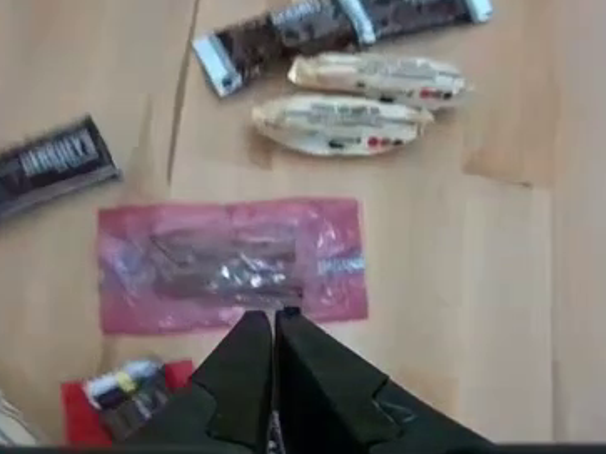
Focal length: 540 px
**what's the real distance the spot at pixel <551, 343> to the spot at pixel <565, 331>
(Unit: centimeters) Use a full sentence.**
The real-world distance between the spot at pixel <551, 343> and the spot at pixel <565, 331> is approximately 0.9 cm.

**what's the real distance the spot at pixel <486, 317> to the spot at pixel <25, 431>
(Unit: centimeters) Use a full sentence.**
The real-world distance between the spot at pixel <486, 317> and the spot at pixel <25, 431> is approximately 19.6 cm.

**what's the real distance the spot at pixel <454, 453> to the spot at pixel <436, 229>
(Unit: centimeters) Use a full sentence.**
The real-world distance between the spot at pixel <454, 453> and the spot at pixel <436, 229> is approximately 21.6 cm.

